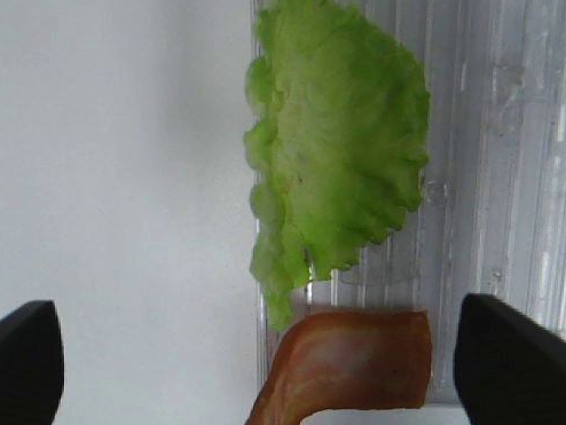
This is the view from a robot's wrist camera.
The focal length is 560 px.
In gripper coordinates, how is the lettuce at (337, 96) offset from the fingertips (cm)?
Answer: 3.0 cm to the right, 3.1 cm up, 10.0 cm forward
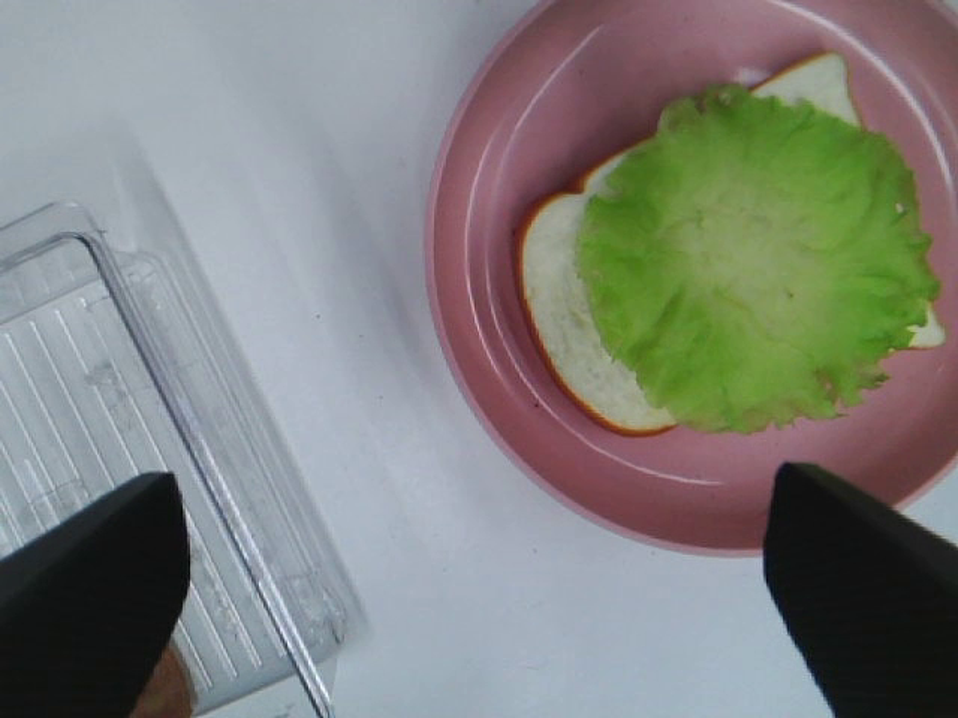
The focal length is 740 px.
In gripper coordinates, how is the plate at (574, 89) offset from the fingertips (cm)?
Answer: 3.8 cm to the right, 5.8 cm up, 18.0 cm forward
